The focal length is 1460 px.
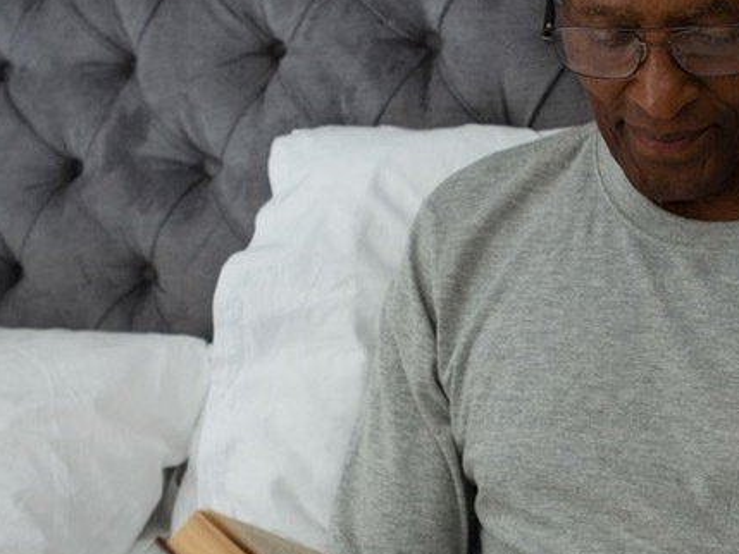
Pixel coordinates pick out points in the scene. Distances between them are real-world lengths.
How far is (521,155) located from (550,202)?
0.06 meters

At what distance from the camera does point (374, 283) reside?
4.15ft

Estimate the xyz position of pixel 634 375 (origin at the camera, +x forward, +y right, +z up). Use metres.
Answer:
(1.01, 0.19, -0.07)

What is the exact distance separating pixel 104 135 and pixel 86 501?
45 cm

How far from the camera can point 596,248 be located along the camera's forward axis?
106 cm

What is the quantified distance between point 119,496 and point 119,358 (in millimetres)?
151

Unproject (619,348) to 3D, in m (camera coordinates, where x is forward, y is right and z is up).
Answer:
(1.02, 0.18, -0.05)

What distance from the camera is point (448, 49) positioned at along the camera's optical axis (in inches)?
55.8

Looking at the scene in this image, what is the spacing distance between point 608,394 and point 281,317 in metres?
0.37

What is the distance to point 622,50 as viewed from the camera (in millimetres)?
952

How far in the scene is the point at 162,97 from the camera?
154 cm

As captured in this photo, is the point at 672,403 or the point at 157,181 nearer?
the point at 672,403

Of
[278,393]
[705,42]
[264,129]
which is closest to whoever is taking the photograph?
[705,42]

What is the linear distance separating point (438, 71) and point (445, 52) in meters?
0.02

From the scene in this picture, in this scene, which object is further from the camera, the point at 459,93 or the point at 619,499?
the point at 459,93

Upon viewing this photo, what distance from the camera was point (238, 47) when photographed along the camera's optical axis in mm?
1507

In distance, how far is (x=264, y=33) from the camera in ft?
4.94

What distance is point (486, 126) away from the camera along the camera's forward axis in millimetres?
1343

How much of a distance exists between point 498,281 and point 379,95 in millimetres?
408

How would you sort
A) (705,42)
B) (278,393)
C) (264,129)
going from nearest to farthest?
(705,42) → (278,393) → (264,129)

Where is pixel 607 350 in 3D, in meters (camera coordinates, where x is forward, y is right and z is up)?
(1.02, 0.17, -0.05)

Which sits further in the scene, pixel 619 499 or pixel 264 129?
pixel 264 129

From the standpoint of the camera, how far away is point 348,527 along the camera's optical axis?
43.0 inches
